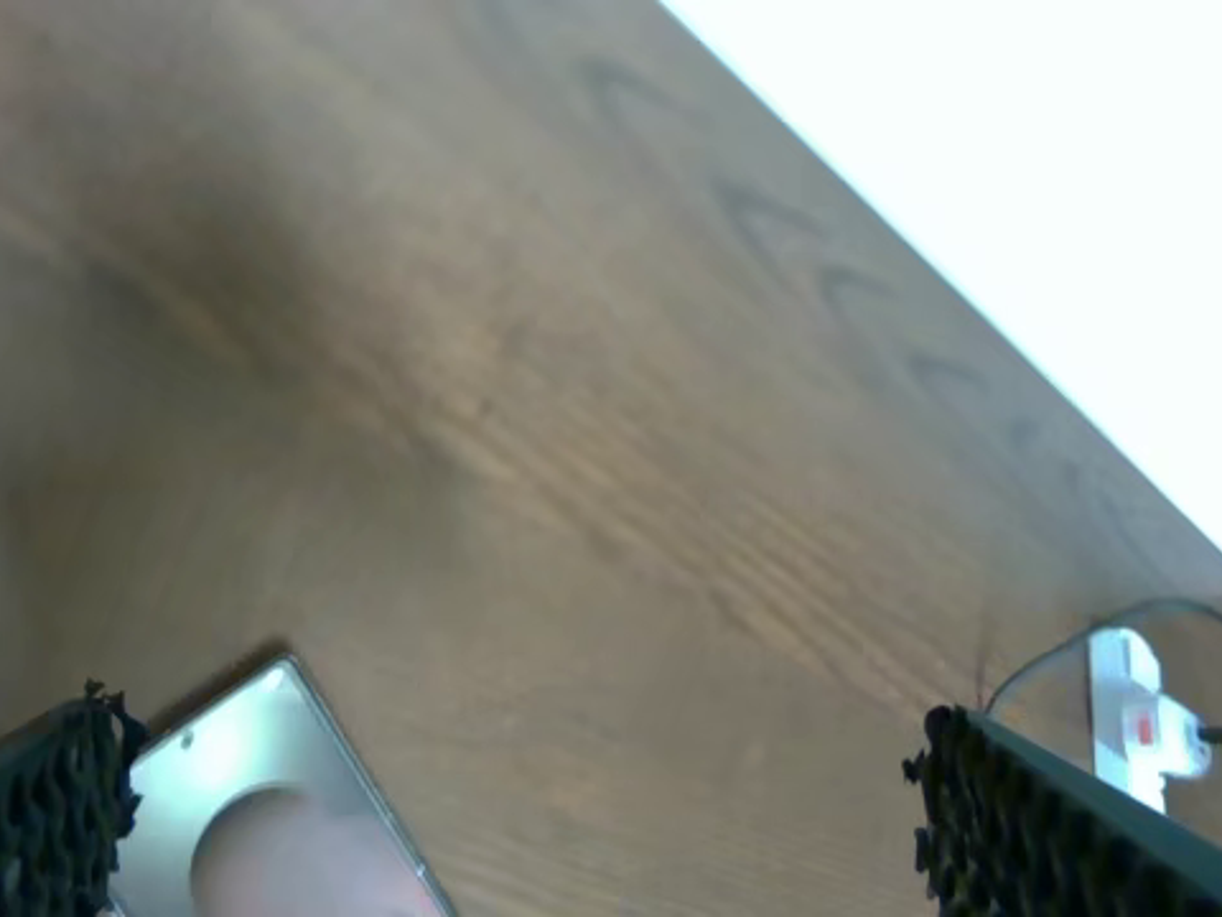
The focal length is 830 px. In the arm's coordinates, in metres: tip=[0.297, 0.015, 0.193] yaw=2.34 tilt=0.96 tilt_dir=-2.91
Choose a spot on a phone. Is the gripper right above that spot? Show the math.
Phone: pixel (268, 836)
Spot straight below the gripper: (141, 736)
Offset right in the picture ≈ 0.043 m
Offset up in the picture ≈ -0.030 m
Picture right, in the arm's axes = (cos(yaw), sin(yaw)) = (cos(2.34), sin(2.34)) = (-0.696, 0.718)
Picture up, in the arm's axes = (-sin(yaw), cos(yaw)) = (-0.718, -0.696)
Move = offset right × picture right + offset up × picture up = 0.043 × (-0.696, 0.718) + (-0.030) × (-0.718, -0.696) = (-0.008, 0.052) m
New position = tip + move = (0.297, 0.015) + (-0.008, 0.052) = (0.289, 0.067) m
Length of the move = √((-0.008)² + 0.052²) = 0.053 m
Lined up (within 0.02 m)? 0.053 ≥ 0.02, so no
